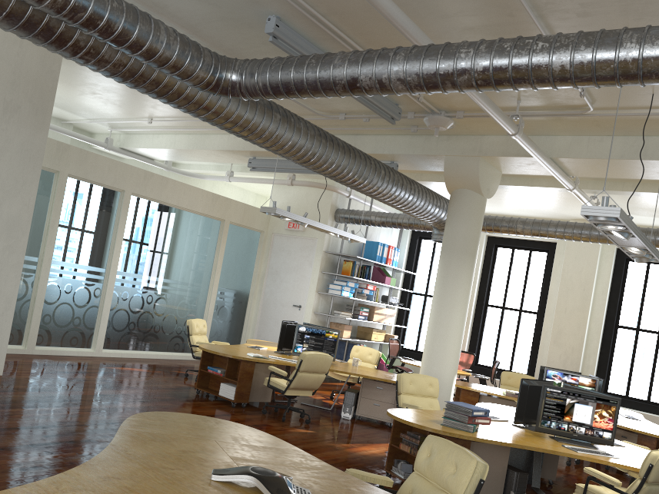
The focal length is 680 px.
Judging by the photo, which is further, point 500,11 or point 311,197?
point 311,197

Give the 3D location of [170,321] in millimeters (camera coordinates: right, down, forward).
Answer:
(-3174, 1497, 13351)

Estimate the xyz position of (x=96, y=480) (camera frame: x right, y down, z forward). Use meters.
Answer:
(-1.07, 1.09, 3.02)

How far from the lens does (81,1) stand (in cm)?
454

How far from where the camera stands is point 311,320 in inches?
585

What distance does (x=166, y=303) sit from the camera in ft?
43.3

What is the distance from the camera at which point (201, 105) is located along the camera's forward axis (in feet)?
21.4

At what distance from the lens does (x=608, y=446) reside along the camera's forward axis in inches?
312

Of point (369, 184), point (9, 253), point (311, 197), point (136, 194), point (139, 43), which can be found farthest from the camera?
point (311, 197)

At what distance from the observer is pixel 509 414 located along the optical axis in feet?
29.8

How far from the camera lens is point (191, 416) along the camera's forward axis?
485cm

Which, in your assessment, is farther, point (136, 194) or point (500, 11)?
point (136, 194)

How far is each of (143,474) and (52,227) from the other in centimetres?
826

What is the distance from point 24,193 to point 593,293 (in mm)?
12077

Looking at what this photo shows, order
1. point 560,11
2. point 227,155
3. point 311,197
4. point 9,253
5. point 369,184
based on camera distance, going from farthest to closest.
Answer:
point 311,197
point 227,155
point 369,184
point 9,253
point 560,11

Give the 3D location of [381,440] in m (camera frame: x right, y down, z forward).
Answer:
(0.68, 2.63, 9.48)

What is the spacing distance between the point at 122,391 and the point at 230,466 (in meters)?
5.78

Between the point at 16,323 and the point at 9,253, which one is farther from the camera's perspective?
the point at 16,323

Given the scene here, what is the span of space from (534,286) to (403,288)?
21.6 feet

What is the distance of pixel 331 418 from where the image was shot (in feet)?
34.2

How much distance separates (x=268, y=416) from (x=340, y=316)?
214 inches

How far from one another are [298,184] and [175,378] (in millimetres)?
5286

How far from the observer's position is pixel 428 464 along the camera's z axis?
4470 mm
